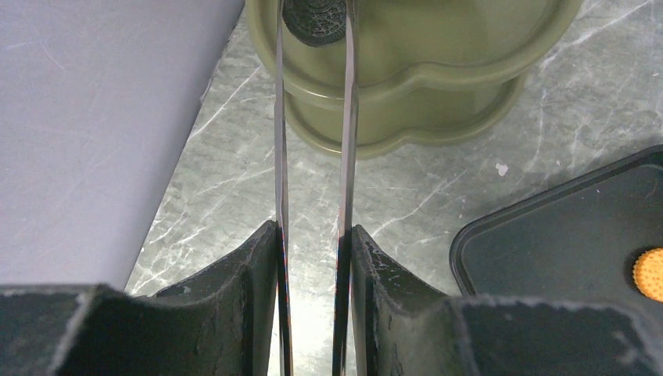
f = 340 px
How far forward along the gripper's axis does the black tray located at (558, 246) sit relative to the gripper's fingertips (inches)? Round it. 3 in
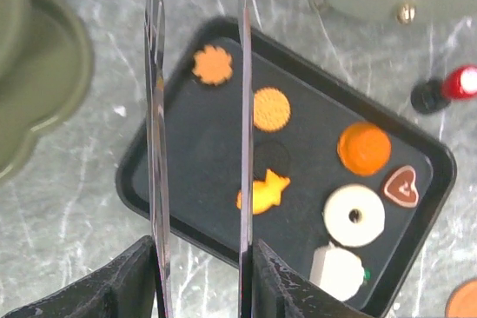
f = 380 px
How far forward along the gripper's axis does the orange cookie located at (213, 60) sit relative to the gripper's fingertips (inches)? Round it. 12 in
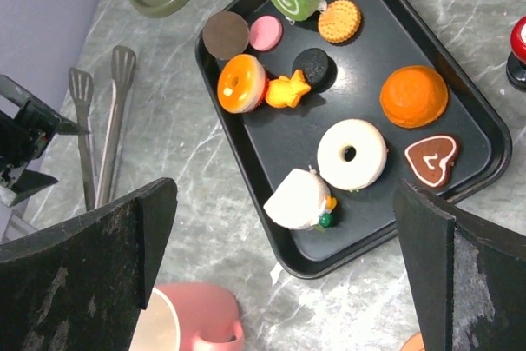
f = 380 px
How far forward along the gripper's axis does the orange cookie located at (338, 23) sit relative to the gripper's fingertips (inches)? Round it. 11 in
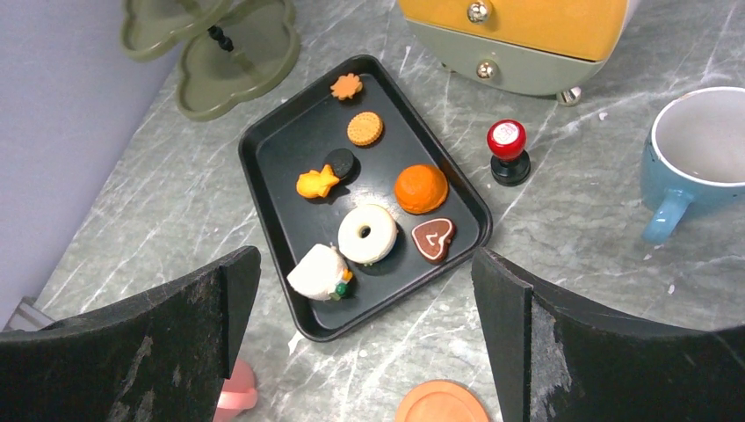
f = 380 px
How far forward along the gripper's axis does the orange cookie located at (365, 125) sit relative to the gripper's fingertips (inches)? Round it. 13 in
